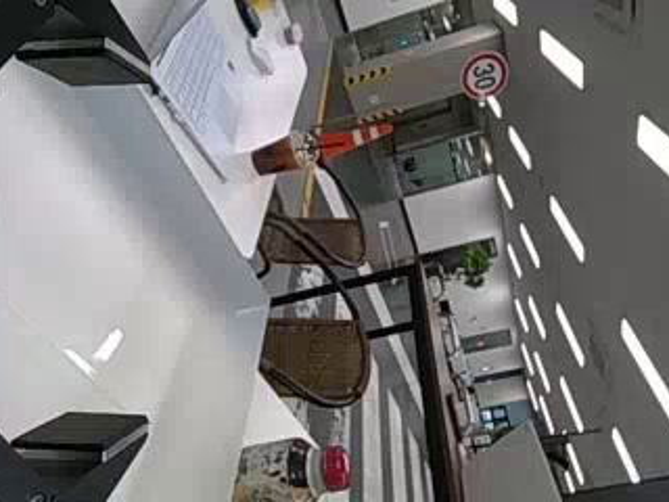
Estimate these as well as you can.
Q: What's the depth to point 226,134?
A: About 91.2 cm.
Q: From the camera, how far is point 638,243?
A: About 405.4 cm.
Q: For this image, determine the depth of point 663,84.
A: About 297.2 cm.
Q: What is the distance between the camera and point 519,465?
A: About 110.3 cm.
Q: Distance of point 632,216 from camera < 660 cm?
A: Yes.
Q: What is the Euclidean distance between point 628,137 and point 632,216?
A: About 79.8 cm.
